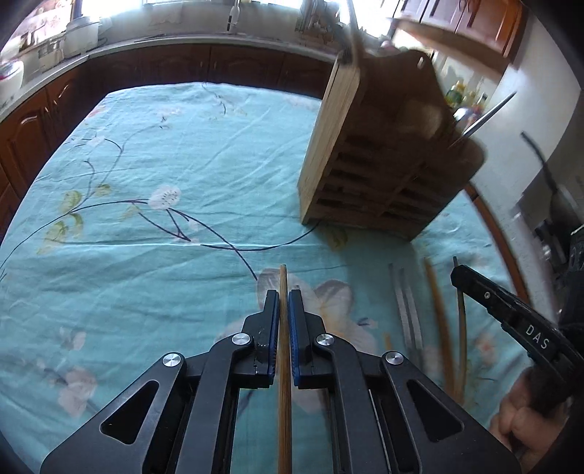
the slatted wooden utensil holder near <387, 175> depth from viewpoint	15.6 centimetres
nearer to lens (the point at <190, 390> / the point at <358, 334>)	The point at <190, 390>
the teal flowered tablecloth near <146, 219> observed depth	16.3 centimetres
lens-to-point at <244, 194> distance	20.6 centimetres
